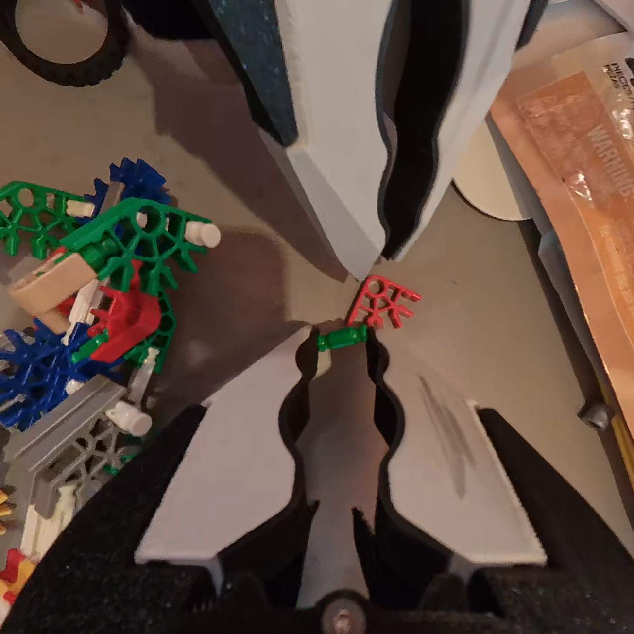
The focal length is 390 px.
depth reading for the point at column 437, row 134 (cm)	10.1
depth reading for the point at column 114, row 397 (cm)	11.0
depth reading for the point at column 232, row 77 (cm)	17.4
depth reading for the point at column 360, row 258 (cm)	12.3
